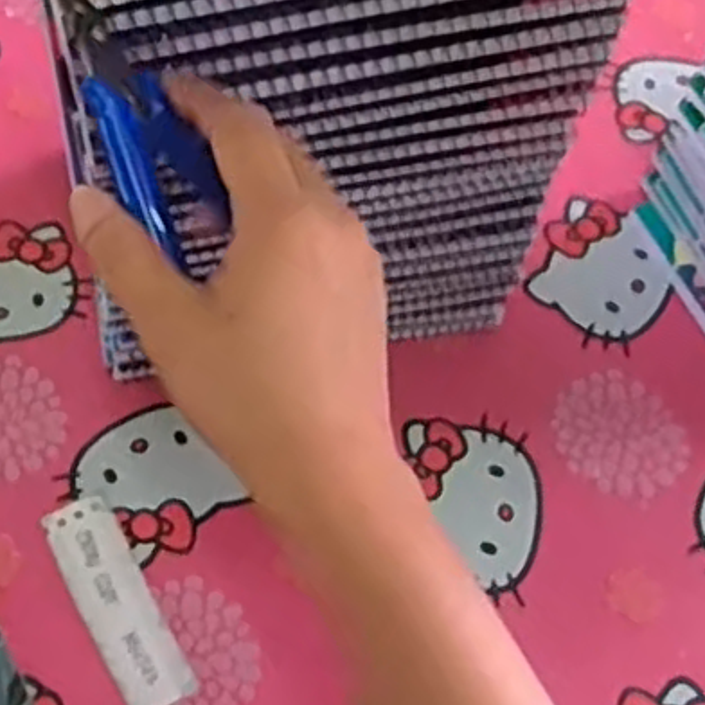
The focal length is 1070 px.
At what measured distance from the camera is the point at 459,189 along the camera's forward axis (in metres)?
0.46

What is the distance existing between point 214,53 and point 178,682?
25.7 centimetres

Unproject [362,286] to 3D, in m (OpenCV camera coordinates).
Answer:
(0.002, -0.018, 0.316)

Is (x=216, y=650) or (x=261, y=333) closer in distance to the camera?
(x=261, y=333)

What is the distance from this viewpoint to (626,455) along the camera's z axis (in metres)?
0.52

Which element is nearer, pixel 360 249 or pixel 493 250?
pixel 360 249

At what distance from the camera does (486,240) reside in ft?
1.62

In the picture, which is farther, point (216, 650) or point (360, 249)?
point (216, 650)

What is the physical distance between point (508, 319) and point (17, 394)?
0.25 m

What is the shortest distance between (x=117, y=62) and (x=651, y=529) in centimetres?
31.5

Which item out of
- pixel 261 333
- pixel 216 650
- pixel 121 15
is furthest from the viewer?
pixel 216 650

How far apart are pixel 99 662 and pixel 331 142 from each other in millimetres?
238

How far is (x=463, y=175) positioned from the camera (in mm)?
453

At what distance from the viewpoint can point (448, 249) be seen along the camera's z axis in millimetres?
494

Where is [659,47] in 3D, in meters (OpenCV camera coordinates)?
(0.180, -0.178, 0.675)

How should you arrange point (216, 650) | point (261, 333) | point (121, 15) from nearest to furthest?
1. point (261, 333)
2. point (121, 15)
3. point (216, 650)

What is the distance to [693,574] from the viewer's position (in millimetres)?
490

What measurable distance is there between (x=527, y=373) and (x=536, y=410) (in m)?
0.02

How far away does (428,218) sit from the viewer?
18.76 inches

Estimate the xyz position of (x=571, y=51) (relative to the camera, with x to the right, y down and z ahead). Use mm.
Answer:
(79, -108, 412)

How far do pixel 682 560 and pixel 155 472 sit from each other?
0.25 m

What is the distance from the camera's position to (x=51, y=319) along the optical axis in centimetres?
54.3

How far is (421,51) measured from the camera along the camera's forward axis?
1.278 ft
